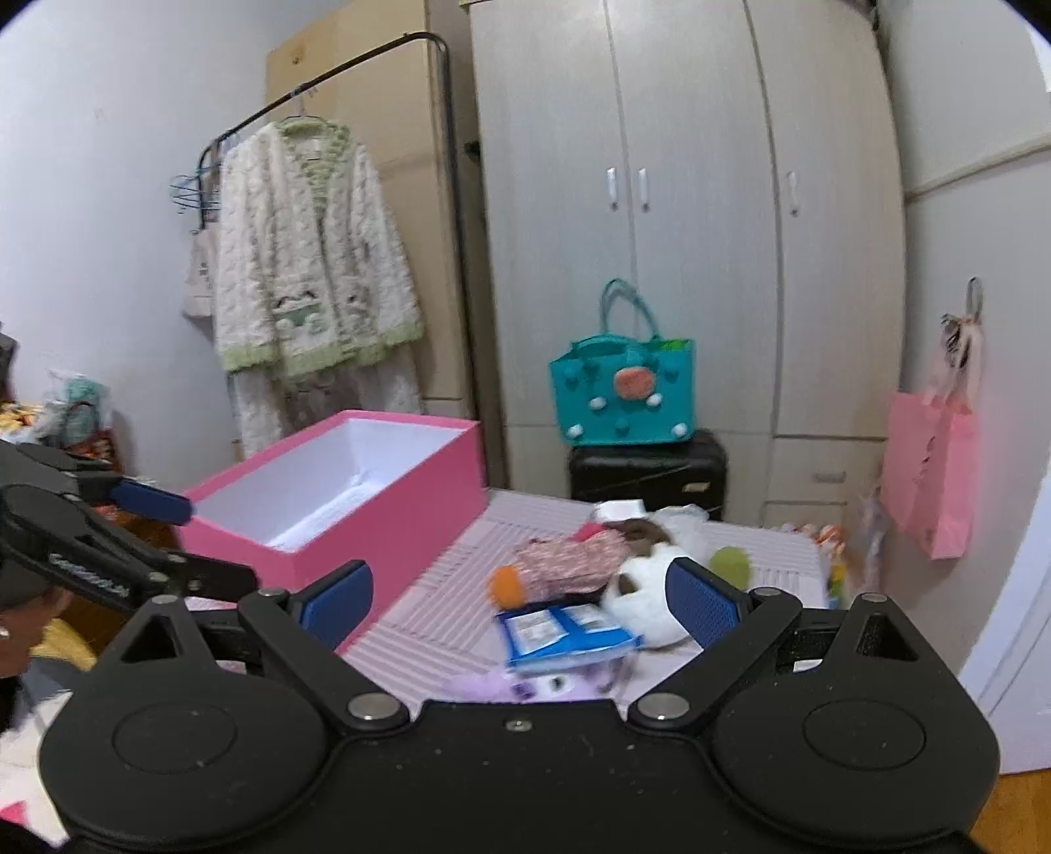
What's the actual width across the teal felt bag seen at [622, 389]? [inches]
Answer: 12.0 inches
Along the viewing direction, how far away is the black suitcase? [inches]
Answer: 39.7 inches
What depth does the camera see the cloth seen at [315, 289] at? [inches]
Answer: 41.2 inches
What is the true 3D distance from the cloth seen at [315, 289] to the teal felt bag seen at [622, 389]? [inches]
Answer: 29.3 inches
